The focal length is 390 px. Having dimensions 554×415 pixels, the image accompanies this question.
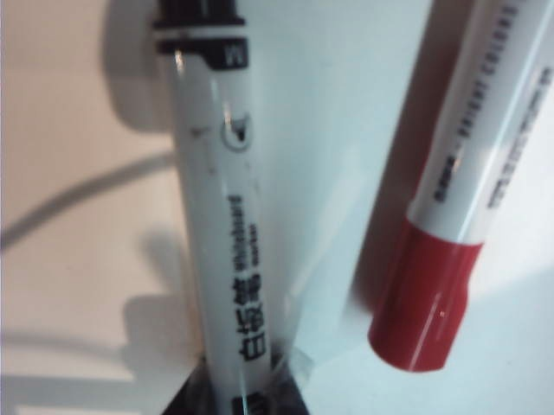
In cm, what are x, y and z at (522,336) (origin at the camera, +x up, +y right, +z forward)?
(-3.2, 5.9, 9.6)

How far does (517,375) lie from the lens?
101 millimetres

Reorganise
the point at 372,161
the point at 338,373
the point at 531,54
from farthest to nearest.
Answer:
the point at 338,373
the point at 372,161
the point at 531,54

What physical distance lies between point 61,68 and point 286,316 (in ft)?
0.241

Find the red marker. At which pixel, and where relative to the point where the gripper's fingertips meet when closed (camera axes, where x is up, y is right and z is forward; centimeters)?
(449,259), offset (2.7, 4.0, -2.2)

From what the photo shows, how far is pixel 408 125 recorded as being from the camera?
78 millimetres

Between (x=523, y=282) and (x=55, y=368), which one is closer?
(x=523, y=282)

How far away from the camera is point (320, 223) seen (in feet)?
0.289

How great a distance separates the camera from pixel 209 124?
0.212 ft

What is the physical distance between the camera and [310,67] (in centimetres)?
7.5

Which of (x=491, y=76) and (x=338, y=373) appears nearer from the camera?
(x=491, y=76)

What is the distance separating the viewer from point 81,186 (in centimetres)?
8.8

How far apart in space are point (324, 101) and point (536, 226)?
0.053m

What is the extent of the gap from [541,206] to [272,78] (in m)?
0.062

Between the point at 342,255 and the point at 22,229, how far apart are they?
2.98 inches

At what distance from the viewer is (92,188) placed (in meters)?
0.088

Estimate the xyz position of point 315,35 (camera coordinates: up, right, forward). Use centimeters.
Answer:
(3.2, 0.6, 7.3)

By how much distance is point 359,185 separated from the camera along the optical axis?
0.275 ft
